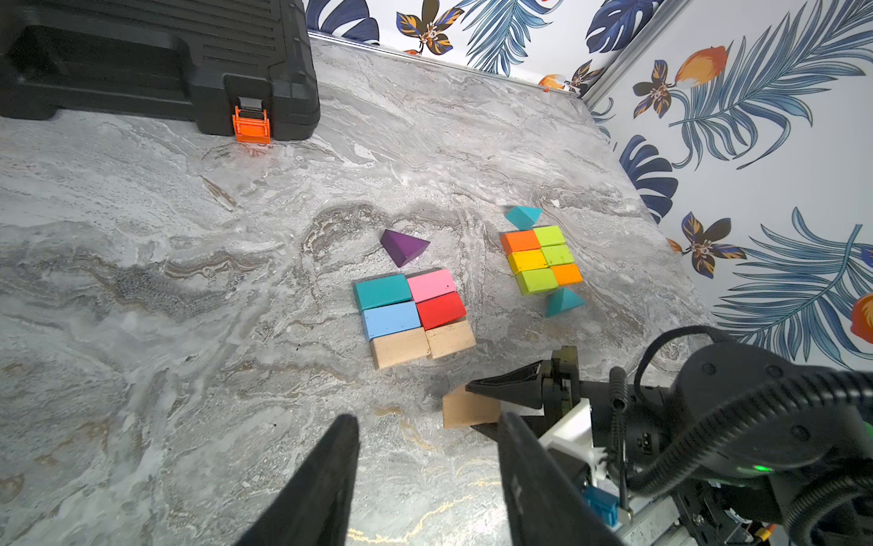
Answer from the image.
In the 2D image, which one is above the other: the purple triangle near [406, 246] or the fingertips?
The purple triangle near [406, 246].
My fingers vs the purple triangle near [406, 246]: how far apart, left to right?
Left: 0.030 m.
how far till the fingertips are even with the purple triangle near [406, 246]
0.285 m.
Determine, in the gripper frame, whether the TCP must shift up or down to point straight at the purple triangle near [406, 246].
Down.
